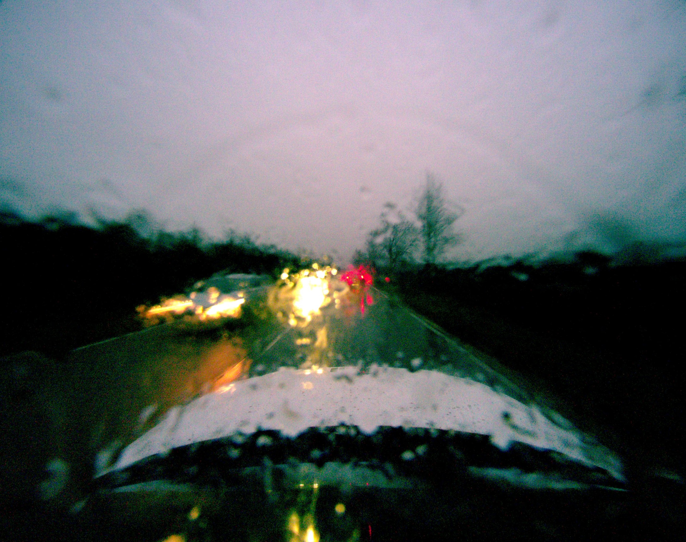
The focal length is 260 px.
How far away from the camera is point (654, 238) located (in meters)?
5.37

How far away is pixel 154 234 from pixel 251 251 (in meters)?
12.1

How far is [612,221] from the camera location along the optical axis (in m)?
6.36

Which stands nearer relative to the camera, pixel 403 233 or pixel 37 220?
pixel 37 220

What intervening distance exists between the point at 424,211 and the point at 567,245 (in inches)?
504

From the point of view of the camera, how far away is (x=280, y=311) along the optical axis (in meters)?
9.64

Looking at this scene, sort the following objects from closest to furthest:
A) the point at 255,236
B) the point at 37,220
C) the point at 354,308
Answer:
the point at 37,220, the point at 354,308, the point at 255,236

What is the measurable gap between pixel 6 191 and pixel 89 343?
283 inches

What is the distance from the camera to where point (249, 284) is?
30.7 feet

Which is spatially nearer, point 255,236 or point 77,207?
point 77,207

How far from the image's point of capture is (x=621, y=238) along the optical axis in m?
6.09

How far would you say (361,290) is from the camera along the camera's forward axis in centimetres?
1930

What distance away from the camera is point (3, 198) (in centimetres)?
812

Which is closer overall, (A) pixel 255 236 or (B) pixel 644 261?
(B) pixel 644 261

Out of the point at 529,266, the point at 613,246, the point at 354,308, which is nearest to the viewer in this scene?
the point at 613,246

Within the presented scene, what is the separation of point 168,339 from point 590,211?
35.7ft

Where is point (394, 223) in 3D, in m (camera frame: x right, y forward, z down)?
(6.30, 34.84, -6.20)

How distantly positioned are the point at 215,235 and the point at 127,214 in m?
8.17

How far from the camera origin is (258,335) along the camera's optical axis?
6.32 m

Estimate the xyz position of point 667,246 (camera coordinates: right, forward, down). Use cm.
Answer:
(603, 483, -43)

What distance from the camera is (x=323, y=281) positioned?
28.0 meters

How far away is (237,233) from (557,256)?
97.9 feet

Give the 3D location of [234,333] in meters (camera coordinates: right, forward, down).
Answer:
(-3.21, 7.28, 1.79)
